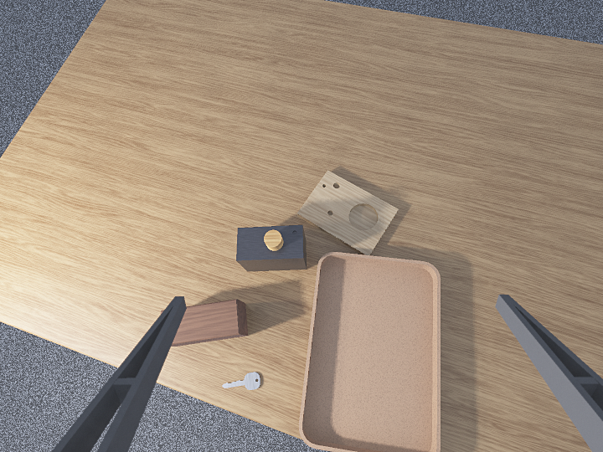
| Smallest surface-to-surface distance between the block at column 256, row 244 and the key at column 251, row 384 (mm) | 144 |
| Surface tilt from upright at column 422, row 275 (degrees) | 90 |
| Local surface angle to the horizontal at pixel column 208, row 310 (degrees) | 0 |
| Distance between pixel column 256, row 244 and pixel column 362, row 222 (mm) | 176 |
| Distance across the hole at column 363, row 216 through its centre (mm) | 45 |
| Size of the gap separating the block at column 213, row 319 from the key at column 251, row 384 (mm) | 50 |
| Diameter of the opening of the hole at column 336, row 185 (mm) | 11 |
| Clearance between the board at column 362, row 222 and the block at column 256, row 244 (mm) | 26 |
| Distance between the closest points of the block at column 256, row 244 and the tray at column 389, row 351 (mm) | 17 |
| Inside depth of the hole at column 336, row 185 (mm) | 7 |
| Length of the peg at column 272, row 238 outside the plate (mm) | 18 |
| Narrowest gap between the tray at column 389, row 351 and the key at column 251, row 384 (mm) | 61 |
